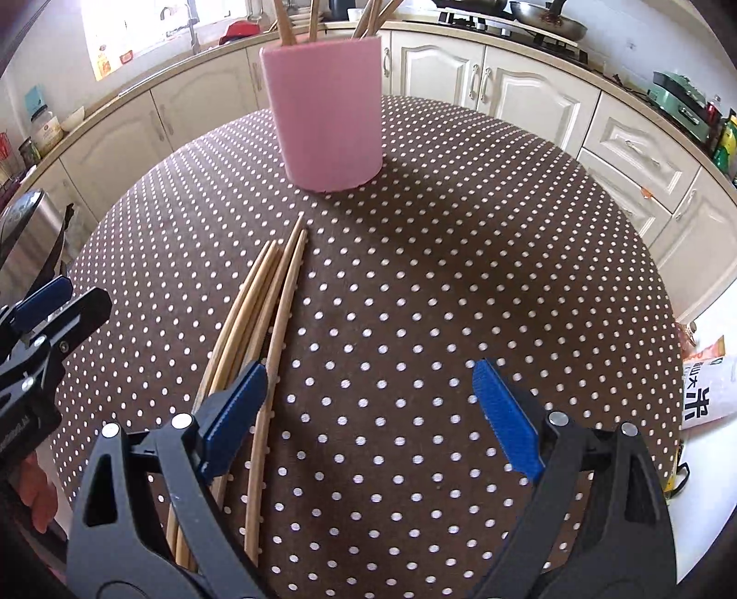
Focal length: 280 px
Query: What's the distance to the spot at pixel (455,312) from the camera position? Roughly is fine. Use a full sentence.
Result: The distance from the camera to the spot at pixel (455,312) is 14 cm.
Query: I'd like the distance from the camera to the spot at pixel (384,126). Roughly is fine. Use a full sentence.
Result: The picture puts the spot at pixel (384,126) at a depth of 26 cm.
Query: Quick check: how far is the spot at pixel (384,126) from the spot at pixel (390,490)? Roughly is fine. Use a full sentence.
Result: The straight-line distance between the spot at pixel (384,126) and the spot at pixel (390,490) is 30 cm.
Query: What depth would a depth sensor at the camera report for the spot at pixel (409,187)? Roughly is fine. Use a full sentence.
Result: The spot at pixel (409,187) has a depth from the camera of 20 cm.
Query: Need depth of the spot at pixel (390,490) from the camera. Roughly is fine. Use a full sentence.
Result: Along the camera's viewing axis, the spot at pixel (390,490) is 9 cm out.
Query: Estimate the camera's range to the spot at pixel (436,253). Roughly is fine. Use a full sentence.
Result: Relative to the camera, the spot at pixel (436,253) sits at a depth of 16 cm.
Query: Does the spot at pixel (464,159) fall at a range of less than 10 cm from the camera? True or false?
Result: False
